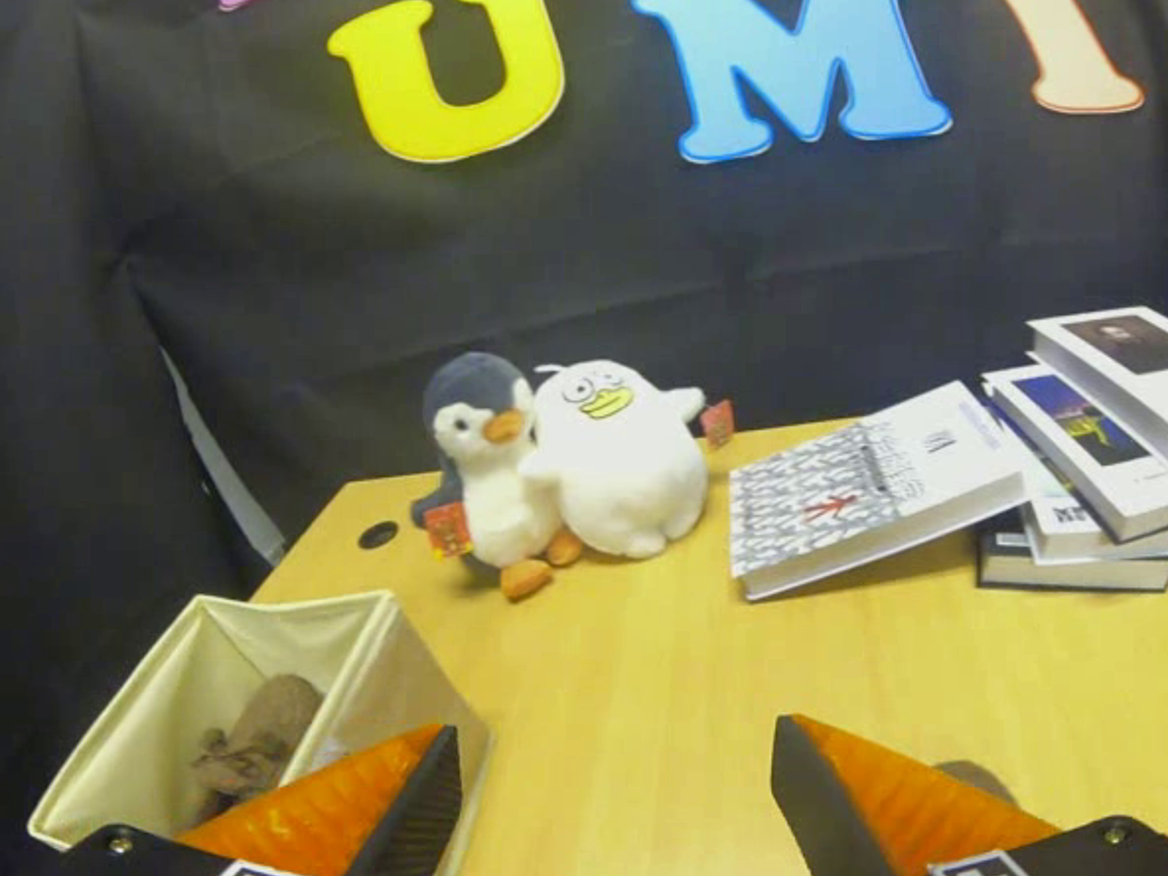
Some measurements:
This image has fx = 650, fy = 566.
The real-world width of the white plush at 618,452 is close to 155 millimetres.
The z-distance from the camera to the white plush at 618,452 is 552 millimetres.
